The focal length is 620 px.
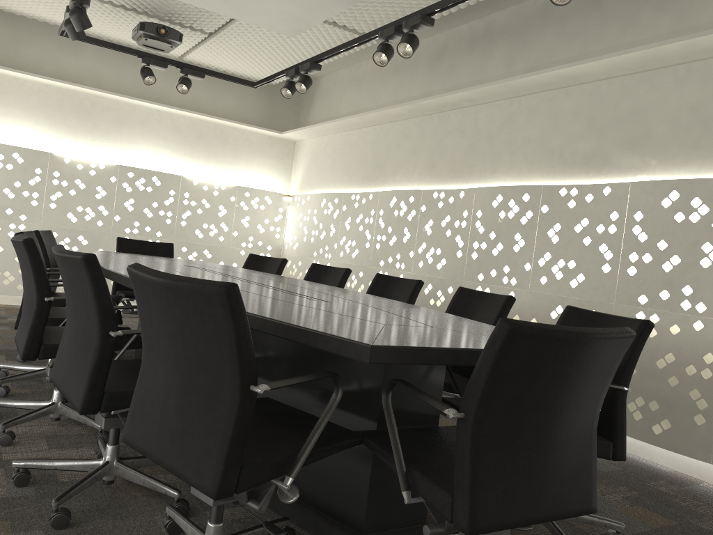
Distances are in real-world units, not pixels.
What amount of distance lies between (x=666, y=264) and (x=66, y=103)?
5181mm

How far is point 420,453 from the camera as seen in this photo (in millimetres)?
1498

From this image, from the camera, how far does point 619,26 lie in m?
3.51

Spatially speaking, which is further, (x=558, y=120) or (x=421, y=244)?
(x=421, y=244)

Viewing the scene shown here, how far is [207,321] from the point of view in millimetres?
1280

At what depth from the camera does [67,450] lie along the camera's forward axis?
7.43ft

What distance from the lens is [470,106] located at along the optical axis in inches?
177

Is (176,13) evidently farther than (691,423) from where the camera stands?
Yes

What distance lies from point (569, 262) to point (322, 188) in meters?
3.27

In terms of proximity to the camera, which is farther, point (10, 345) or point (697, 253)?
point (10, 345)

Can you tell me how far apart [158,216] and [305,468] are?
185 inches

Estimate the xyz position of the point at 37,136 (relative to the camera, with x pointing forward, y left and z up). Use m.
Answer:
(5.59, 2.89, 1.19)

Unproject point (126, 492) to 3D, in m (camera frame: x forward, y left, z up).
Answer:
(1.96, 0.73, -0.72)

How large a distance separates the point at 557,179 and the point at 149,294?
2.97 metres

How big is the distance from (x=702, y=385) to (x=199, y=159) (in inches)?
199

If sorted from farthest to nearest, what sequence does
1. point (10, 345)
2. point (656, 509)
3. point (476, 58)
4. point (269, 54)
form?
point (269, 54) > point (476, 58) > point (10, 345) > point (656, 509)

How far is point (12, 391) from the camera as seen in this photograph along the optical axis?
292cm

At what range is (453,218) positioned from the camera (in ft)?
14.6

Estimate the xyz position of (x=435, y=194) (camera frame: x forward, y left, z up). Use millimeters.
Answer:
(4753, -608, 560)

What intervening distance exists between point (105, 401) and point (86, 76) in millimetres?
4919

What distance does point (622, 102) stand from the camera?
344cm

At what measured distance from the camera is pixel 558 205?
3.67 metres

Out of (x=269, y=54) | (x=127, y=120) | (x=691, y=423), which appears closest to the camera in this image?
(x=691, y=423)
